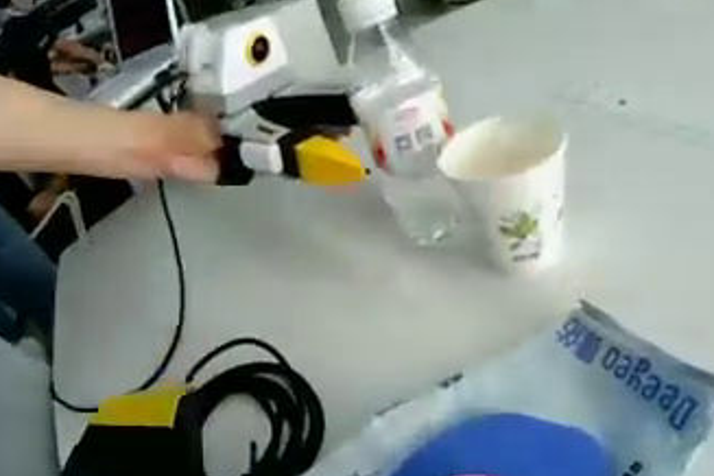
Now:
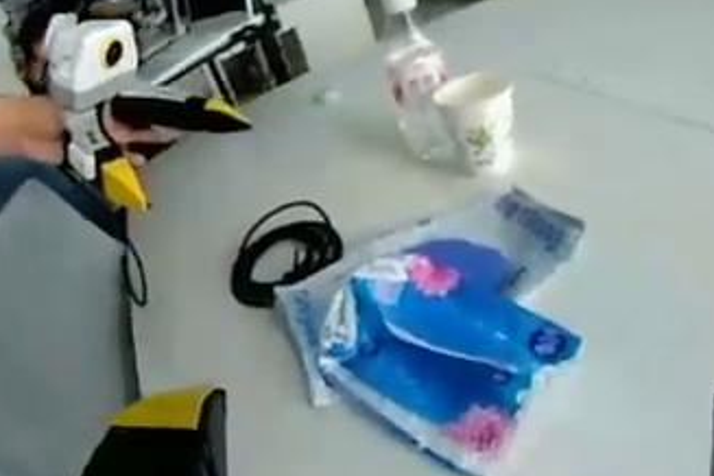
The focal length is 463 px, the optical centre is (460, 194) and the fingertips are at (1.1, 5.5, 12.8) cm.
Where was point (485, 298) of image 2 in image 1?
out of view
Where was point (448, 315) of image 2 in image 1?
out of view
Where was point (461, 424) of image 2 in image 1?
out of view
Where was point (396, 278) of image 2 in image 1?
out of view
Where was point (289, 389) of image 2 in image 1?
out of view
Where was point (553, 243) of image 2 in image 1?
[680, 417]
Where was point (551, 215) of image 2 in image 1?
[670, 368]
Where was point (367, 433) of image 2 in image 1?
out of view
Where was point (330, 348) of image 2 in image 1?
out of view
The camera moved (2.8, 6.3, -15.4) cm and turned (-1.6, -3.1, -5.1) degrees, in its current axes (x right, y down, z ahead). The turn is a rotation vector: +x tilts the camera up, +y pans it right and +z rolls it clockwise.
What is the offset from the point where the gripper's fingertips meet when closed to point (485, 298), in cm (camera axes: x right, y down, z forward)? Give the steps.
Same point in image 1: out of view, so can't triangulate
Estimated depth ≈ 28.9 cm
Right of the camera = (x - centre x) · depth / focal length = (485 - 460) · 28.9 / 463 = 1.6 cm
Down from the camera = (y - centre y) · depth / focal length = (298 - 194) · 28.9 / 463 = 6.5 cm
Offset = (right, down, depth) - fingertips = (1.6, 6.5, 28.9) - (1.1, 5.5, 12.8) = (0.5, 1.0, 16.1) cm
Between the fingers? no
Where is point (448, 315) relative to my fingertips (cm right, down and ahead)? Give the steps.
Same point in image 1: out of view, so can't triangulate
Estimated depth ≈ 27.9 cm
Right of the camera ≈ -0.7 cm
Down from the camera ≈ 7.5 cm
Offset = (right, down, depth) - fingertips = (-0.7, 7.5, 27.9) - (1.1, 5.5, 12.8) = (-1.8, 2.0, 15.1) cm
Between the fingers? no
